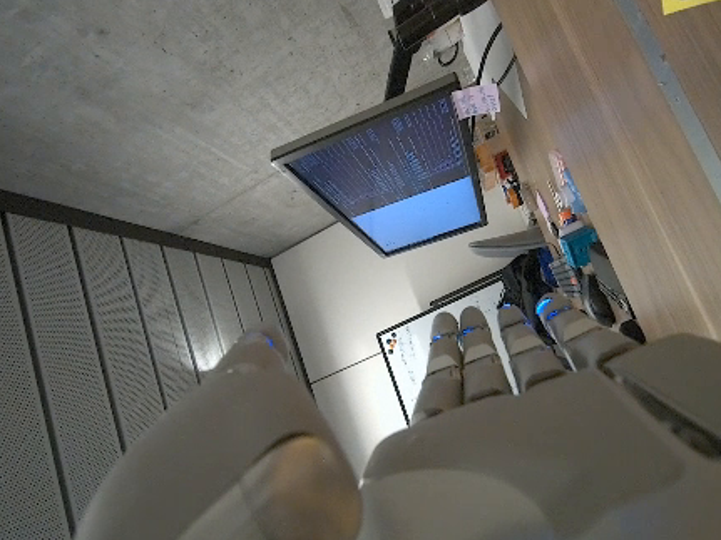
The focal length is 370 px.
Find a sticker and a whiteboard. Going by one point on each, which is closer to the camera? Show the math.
Sticker: pixel (475, 101), depth ≈ 65.9 cm
Whiteboard: pixel (403, 355), depth ≈ 212.0 cm
Comparison: 65.9 < 212.0
Closer: sticker
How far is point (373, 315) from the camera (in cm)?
241.9
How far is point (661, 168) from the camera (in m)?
0.290
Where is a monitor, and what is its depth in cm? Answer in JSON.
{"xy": [385, 166], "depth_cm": 80.5}
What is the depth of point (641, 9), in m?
0.242
